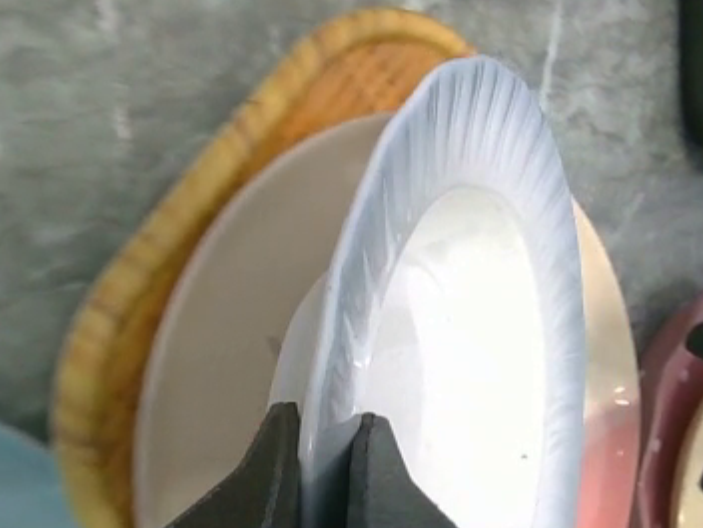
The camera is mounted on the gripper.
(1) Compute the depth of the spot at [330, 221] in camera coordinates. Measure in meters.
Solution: 0.229 m
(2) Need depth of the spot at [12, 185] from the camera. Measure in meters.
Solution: 0.200 m
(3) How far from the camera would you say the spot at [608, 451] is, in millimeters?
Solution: 300 mm
